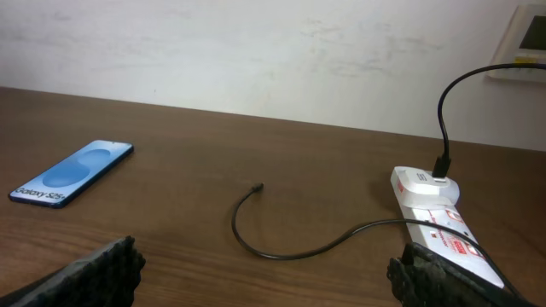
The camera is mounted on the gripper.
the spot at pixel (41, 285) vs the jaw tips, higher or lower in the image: lower
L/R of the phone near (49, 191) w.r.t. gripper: left
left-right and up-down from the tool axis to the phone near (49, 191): 11.1 in to the left / 4.7 in down
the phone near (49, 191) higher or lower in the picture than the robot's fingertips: higher
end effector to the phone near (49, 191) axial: 8.8 in
